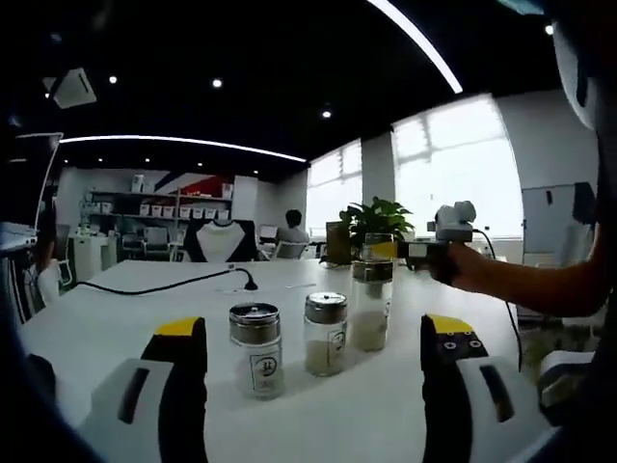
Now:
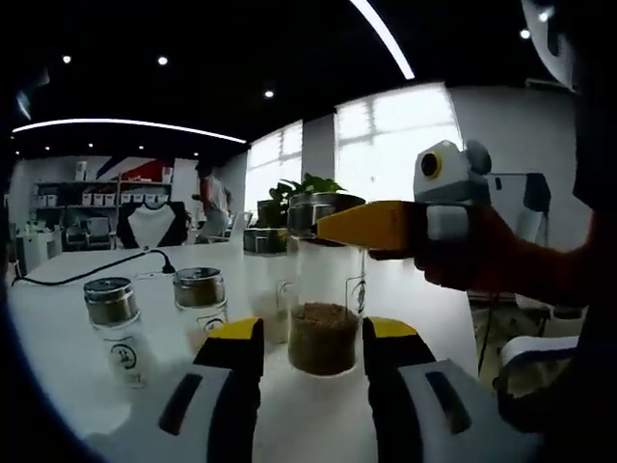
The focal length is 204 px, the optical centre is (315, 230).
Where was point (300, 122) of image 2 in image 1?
[358, 140]
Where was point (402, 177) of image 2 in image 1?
[459, 194]
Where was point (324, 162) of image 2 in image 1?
[384, 181]
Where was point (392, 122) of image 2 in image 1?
[447, 138]
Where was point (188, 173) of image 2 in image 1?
[248, 189]
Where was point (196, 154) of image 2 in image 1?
[256, 172]
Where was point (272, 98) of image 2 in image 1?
[328, 118]
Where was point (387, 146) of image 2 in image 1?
[443, 162]
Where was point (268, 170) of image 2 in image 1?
[329, 188]
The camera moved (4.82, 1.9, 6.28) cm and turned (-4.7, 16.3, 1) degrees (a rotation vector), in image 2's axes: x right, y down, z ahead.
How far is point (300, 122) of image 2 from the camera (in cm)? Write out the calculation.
In image 1: (358, 140)
Lens distortion: too large to triangulate
Depth: about 315.1 cm
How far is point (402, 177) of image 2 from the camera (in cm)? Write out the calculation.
In image 1: (459, 194)
Lens distortion: too large to triangulate
Depth: about 220.5 cm
